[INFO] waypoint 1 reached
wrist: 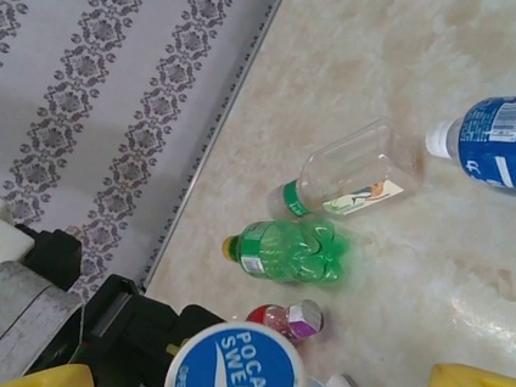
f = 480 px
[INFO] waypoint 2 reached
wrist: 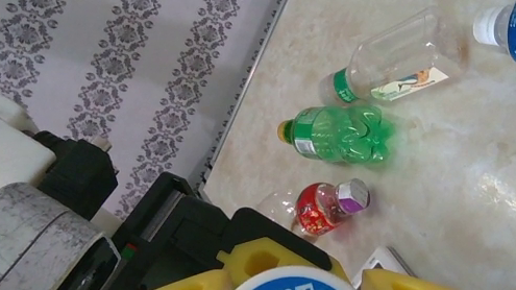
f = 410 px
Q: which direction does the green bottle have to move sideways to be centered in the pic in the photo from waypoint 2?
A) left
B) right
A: A
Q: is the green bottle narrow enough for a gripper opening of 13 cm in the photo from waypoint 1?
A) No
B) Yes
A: B
